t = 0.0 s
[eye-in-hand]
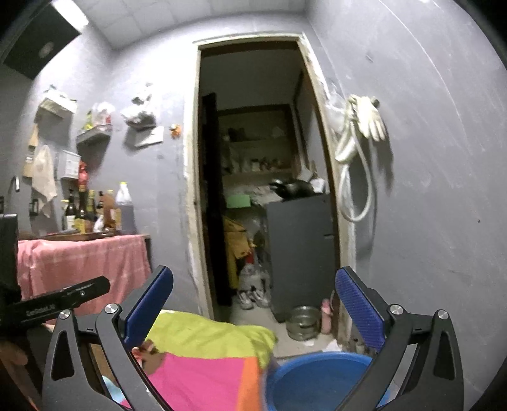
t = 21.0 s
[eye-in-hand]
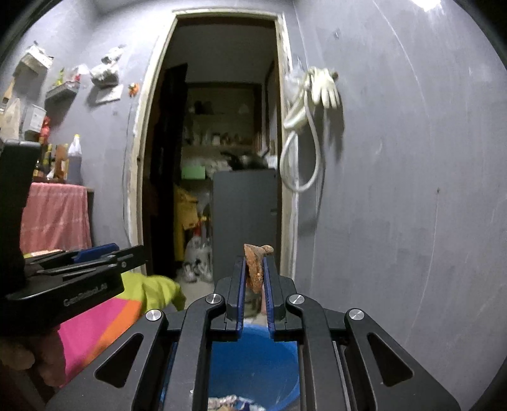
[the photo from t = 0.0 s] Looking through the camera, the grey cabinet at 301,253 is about 1191 mm away.
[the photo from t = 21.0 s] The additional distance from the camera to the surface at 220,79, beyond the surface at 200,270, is 359 mm.
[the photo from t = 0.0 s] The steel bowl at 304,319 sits 1008 mm from the camera.
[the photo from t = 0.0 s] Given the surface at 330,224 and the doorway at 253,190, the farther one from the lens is the doorway at 253,190.
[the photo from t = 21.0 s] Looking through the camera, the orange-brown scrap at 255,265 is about 116 mm away.
